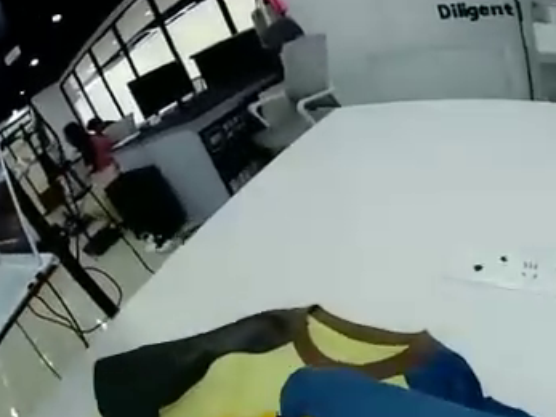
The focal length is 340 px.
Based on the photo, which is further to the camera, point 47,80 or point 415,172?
point 47,80

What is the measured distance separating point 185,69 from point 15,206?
263.5 centimetres

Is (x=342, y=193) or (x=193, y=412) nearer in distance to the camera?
(x=193, y=412)

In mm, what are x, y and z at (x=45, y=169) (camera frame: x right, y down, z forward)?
(-2120, -448, 2568)

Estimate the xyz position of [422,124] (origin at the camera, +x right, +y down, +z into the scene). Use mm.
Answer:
(312, -194, 681)

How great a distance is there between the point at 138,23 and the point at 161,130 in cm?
288.3

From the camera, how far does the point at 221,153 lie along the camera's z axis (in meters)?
2.130

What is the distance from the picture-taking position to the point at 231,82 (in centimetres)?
283.2

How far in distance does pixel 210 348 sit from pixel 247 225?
27.0cm

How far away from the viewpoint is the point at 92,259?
2.973m

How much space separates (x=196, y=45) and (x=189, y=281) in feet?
12.775

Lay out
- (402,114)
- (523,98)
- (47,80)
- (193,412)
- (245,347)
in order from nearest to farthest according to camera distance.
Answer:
(193,412), (245,347), (402,114), (523,98), (47,80)

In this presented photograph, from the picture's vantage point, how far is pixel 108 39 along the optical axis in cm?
425.9

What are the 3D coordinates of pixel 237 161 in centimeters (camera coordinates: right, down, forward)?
(-26.4, -31.9, 223.3)

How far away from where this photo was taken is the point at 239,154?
223.7 cm

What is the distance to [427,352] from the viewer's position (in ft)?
0.823

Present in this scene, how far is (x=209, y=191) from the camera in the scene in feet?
7.318

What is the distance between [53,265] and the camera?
0.482 m

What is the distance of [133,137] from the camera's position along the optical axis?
2475mm

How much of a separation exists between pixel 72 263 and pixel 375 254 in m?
0.642

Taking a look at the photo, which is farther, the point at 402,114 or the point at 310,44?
the point at 310,44

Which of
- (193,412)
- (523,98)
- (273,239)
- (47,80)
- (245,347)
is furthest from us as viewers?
(47,80)

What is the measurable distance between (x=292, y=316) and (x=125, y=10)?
16.326ft
